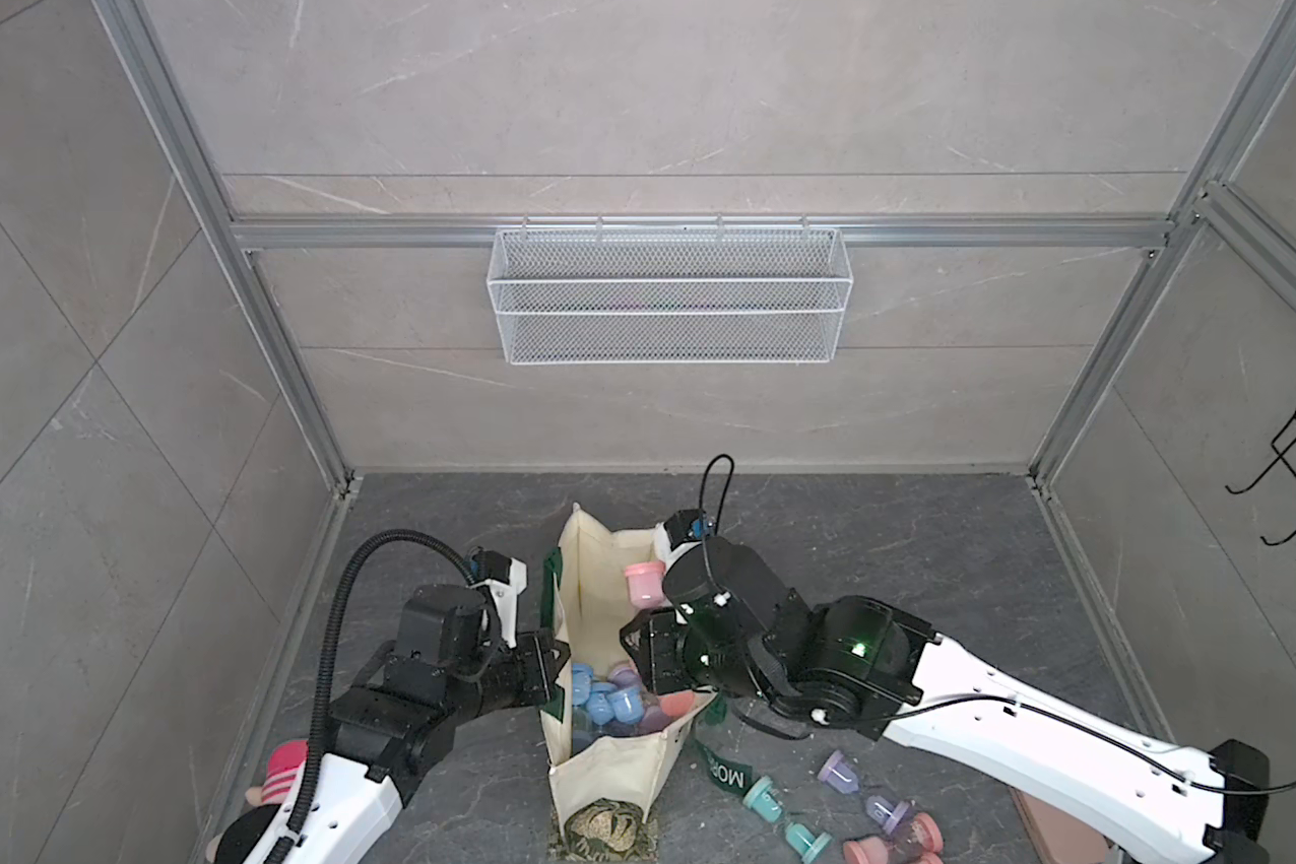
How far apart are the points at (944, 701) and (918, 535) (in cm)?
75.3
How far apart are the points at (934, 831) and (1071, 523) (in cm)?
66.3
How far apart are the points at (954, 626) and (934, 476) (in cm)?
30.1
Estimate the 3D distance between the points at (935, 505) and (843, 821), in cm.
55.9
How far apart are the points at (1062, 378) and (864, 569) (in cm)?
42.8
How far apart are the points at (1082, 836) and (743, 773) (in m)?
0.385
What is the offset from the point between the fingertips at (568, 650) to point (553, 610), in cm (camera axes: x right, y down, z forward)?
-2.3, -3.7, 4.6
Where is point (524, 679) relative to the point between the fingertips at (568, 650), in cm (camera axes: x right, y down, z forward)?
-2.8, 1.2, -9.9
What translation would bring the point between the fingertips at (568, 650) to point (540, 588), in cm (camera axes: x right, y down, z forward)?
-4.1, -6.0, 7.6
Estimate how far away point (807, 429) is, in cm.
123.0
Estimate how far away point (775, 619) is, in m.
0.495
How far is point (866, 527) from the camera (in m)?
1.168
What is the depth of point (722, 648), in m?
0.511
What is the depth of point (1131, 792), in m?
0.421
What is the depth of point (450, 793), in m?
0.895
